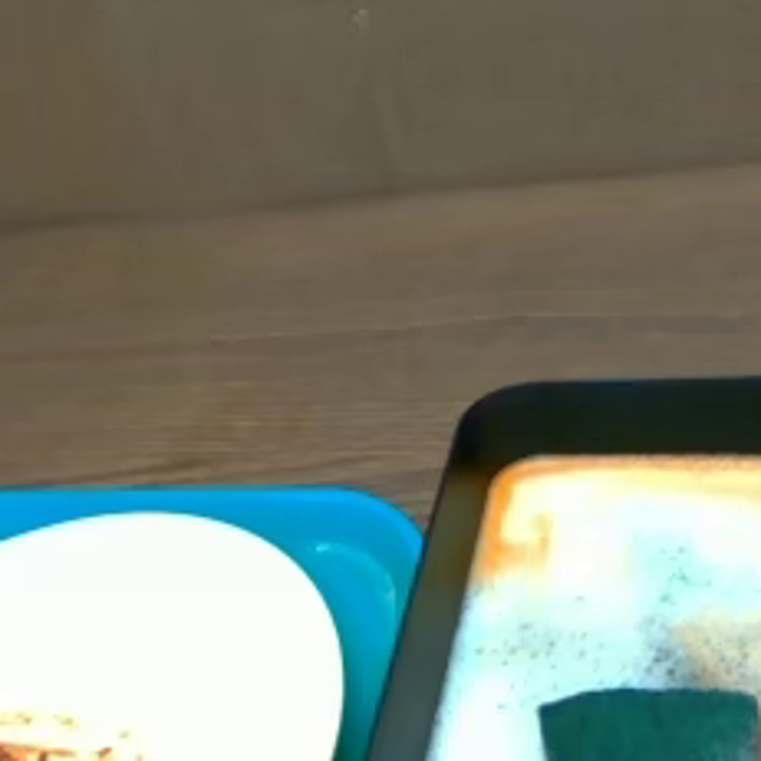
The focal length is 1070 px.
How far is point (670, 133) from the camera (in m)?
0.606
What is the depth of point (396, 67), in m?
0.620
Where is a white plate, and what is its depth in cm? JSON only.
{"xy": [133, 624], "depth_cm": 36.0}
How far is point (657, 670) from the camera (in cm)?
29.7
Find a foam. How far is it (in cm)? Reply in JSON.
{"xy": [739, 574], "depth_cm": 32.3}
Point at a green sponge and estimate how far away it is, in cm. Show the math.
Position in the image: (653, 749)
Edge pixels: (548, 757), (759, 757)
Size in the image = 759 - 548 = 211 px
Actual size ≈ 4.9 cm
Distance from the camera = focal length · actual size / size in the image = 1070 · 4.9 / 211 = 24.8 cm
